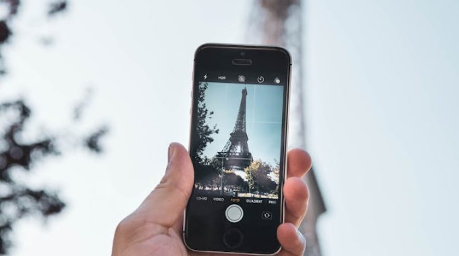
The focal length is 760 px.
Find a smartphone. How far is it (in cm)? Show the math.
Pixel: (237, 149)
Opposite edges: (232, 250), (244, 46)
Size in pixels = √((244 - 232)² + (250 - 46)²) = 204 px
True size ≈ 12.2 cm
Distance = focal length × true size / size in pixels = 760 × 12.2 / 204 = 45.5 cm
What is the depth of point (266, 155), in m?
0.451
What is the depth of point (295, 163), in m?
0.455
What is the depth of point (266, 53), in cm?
46.3
